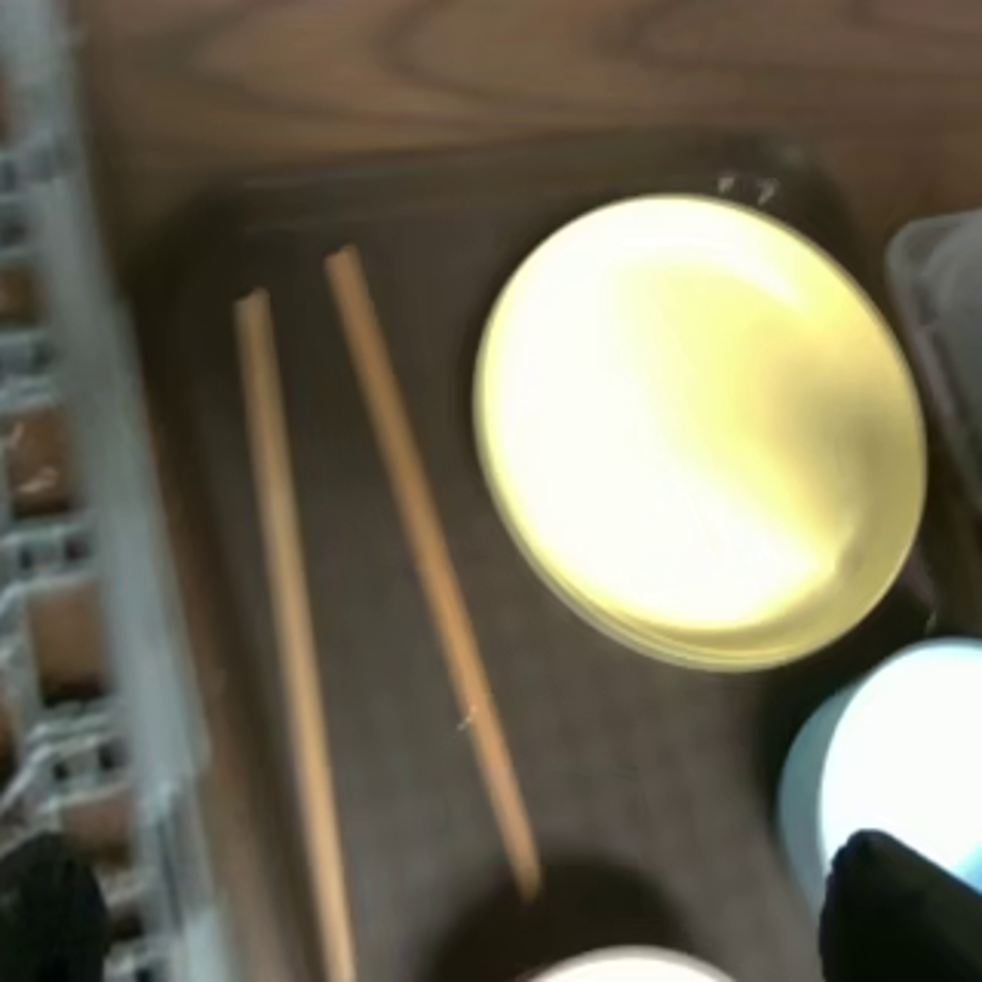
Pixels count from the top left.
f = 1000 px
Determine how far the end effector tips are from the chopstick at (342, 268). Report lengths in inches. 12.1 inches
Robot self-check: advance 5 inches in gripper direction; still short of the blue bowl at (949, 759)? yes
What lateral offset separates the yellow plate at (698, 406) from the gripper's fingertips (inches)? right: 3.9 inches
Report the depth value at the yellow plate at (698, 406). Report lengths in inches. 15.6 inches
